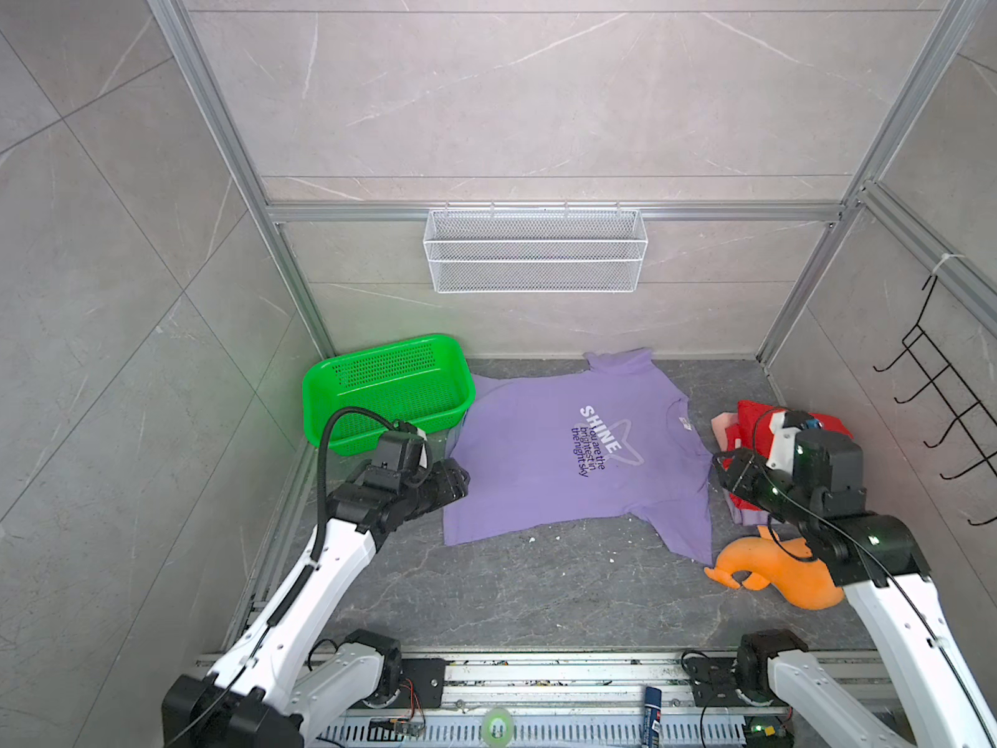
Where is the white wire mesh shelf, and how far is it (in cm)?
(458, 255), 89.7 cm
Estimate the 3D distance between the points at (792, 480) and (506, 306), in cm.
77.1
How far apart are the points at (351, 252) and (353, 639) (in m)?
0.783
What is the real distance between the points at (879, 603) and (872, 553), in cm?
4.6
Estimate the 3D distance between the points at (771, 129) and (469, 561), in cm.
98.9
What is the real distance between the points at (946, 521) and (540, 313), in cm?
87.9
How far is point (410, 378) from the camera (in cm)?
118.2
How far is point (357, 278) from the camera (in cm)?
107.6
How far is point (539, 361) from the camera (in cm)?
122.8
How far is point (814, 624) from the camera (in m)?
0.810
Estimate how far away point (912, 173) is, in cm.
82.0
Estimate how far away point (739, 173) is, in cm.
89.3
